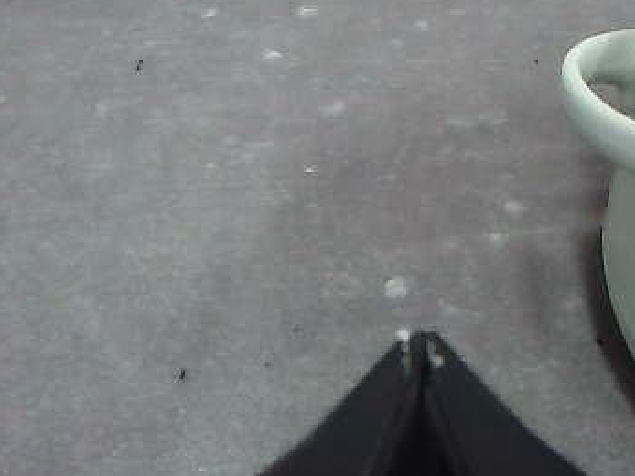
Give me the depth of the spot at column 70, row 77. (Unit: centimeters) 49.8
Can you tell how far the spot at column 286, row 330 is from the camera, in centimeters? 31.0
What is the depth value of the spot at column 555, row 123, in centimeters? 41.8
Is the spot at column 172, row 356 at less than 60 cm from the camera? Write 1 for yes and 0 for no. 1
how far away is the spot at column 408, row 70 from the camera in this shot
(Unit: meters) 0.480
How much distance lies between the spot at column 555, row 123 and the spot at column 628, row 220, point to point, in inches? 7.3
